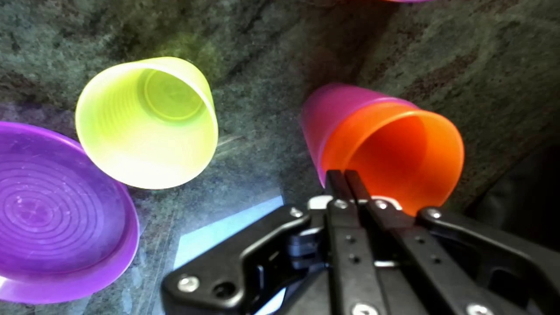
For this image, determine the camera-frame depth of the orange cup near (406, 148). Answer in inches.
8.8 in
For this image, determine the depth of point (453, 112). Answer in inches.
11.8 in
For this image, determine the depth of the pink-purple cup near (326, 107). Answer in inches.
8.8 in
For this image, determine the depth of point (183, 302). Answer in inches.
3.1 in
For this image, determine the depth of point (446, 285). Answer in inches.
3.0 in
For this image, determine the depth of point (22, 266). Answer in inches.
12.2 in
